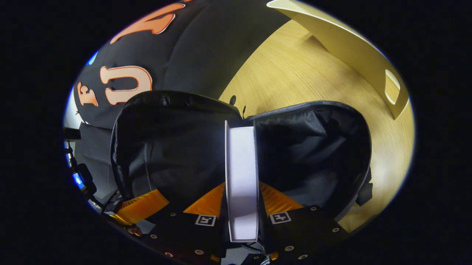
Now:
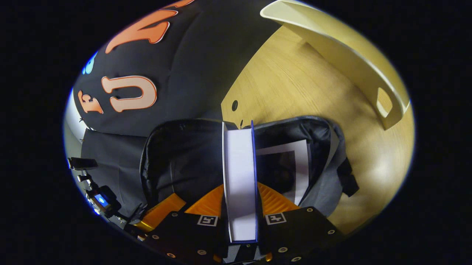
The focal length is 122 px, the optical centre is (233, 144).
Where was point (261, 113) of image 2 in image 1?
[262, 106]
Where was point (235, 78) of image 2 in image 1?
[234, 73]
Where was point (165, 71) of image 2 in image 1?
[163, 62]
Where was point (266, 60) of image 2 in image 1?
[268, 54]
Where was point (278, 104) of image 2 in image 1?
[281, 97]
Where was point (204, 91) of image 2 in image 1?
[202, 85]
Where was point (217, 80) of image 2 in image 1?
[216, 74]
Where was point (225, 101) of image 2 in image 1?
[223, 97]
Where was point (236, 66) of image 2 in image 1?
[236, 60]
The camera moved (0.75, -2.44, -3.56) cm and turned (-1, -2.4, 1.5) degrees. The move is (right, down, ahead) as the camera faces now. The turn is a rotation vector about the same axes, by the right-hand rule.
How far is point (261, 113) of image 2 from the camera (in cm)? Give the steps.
In image 1: (262, 106)
Lens distortion: too large to triangulate
Depth ≈ 38.6 cm
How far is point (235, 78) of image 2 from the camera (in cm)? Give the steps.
In image 1: (234, 73)
Lens distortion: too large to triangulate
Depth ≈ 51.4 cm
